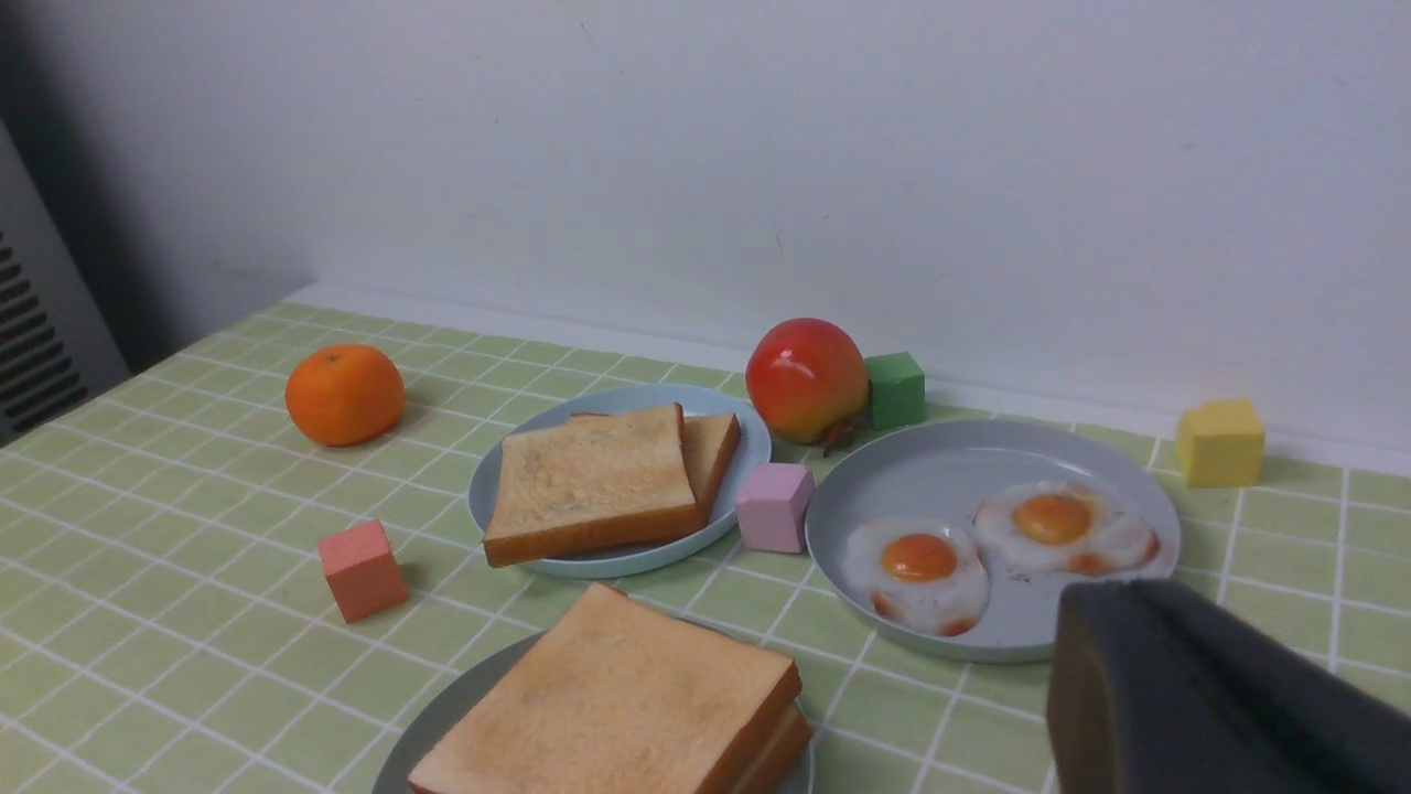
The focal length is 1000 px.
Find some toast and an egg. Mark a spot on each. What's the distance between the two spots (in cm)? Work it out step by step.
Toast: at (595, 492), depth ≈ 56.3 cm
Egg: at (913, 569), depth ≈ 51.2 cm
Offset in the image plane ≈ 17.3 cm
Depth offset = 56.3 - 51.2 = 5.1 cm
Straight-line distance = sqrt(offset in the image plane^2 + depth offset^2) = sqrt(17.3^2 + 5.1^2) = 18.0 cm
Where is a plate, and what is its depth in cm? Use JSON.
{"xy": [923, 472], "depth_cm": 59.1}
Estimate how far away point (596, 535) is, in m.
0.542
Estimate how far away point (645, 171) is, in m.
0.723
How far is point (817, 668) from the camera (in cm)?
47.7
